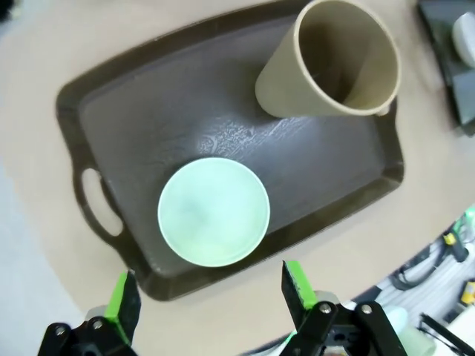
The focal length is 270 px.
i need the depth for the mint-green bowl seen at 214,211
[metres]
0.315 m.
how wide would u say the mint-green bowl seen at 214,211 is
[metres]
0.115 m.
